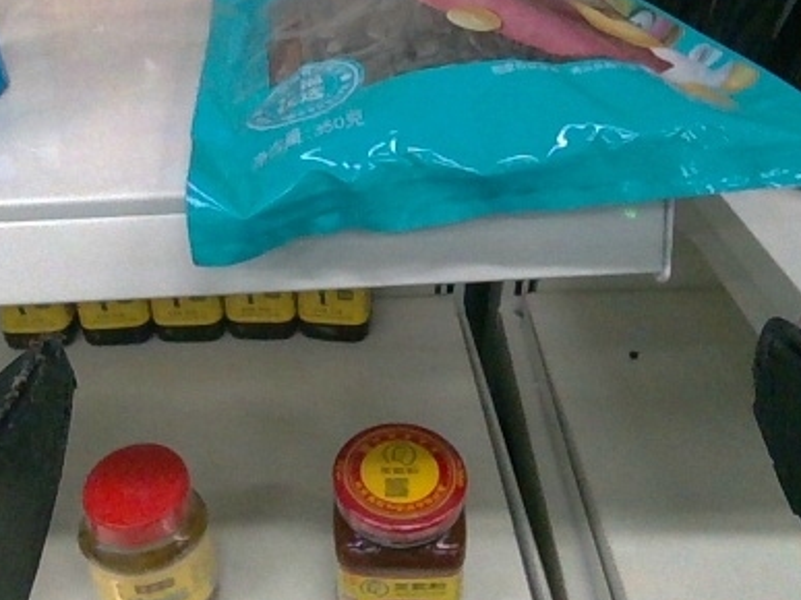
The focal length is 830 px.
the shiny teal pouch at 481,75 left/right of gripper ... right
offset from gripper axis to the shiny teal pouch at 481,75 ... 41 millimeters right, 35 millimeters down
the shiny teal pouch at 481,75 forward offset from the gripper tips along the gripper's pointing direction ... 175 millimeters
